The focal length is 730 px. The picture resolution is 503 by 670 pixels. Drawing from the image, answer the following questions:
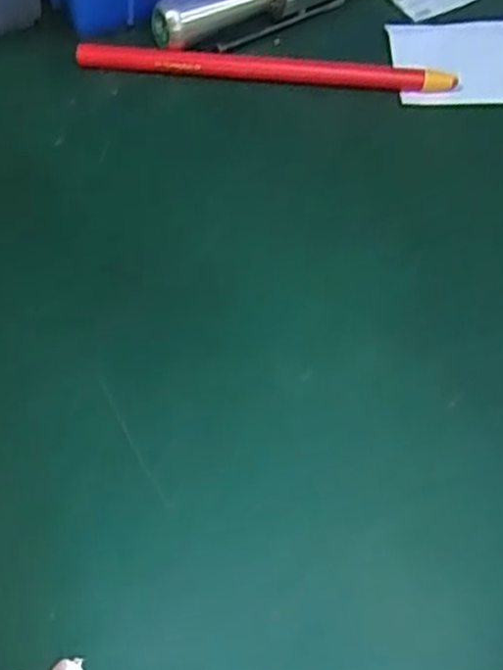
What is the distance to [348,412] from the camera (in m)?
0.262

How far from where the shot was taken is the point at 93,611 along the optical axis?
214 mm

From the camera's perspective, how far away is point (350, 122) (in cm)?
35.1

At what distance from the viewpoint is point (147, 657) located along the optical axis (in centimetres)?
20.9

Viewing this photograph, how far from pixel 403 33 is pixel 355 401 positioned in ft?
0.657

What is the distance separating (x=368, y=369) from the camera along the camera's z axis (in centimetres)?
27.2

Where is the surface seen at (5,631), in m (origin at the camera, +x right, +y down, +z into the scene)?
(-0.075, 0.091, 0.207)

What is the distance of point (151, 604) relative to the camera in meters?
0.219

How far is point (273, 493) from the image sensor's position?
0.803ft

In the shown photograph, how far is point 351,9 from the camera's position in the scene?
0.394 meters

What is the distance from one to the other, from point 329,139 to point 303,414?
0.139 metres

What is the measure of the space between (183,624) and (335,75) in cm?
25.4

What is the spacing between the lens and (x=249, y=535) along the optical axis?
0.775ft

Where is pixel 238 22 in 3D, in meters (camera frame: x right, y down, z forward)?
(-0.008, -0.143, 0.362)

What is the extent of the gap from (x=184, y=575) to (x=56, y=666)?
0.049 meters

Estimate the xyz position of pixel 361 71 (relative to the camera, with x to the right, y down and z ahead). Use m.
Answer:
(0.047, -0.116, 0.355)

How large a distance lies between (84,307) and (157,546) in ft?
0.333
